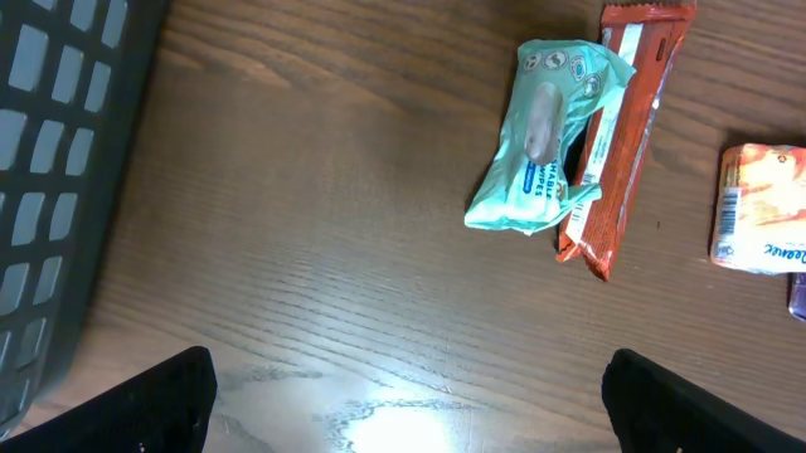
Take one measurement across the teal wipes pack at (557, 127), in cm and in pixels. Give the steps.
Actual span ≈ 11.0 cm
Edge pixels: (524, 233), (585, 41)
Span in pixels = √((585 − 524)² + (233 − 41)²) = 201 px
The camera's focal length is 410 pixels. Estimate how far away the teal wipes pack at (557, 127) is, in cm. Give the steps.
Distance = focal length × actual span ÷ span in pixels = 410 × 11.0 ÷ 201 = 22.4 cm
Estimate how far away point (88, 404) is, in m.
0.067
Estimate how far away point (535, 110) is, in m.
0.223
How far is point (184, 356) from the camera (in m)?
0.088
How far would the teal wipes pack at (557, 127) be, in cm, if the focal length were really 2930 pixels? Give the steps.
Distance = focal length × actual span ÷ span in pixels = 2930 × 11.0 ÷ 201 = 160.3 cm
